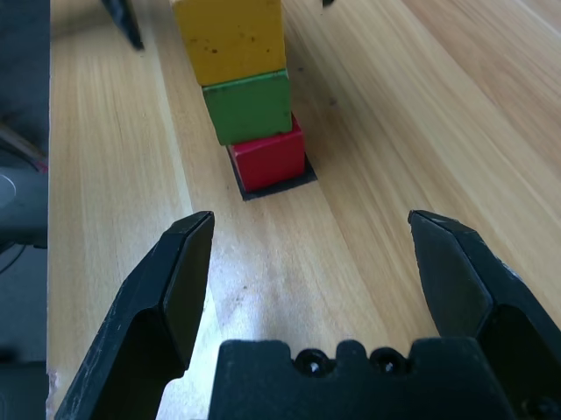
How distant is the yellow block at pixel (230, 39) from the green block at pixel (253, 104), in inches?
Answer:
1.3
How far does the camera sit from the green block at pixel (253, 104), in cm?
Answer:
16.3
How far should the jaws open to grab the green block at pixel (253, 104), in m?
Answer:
0.040
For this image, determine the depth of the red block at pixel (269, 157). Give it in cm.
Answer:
19.2
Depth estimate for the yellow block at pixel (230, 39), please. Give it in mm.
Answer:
136
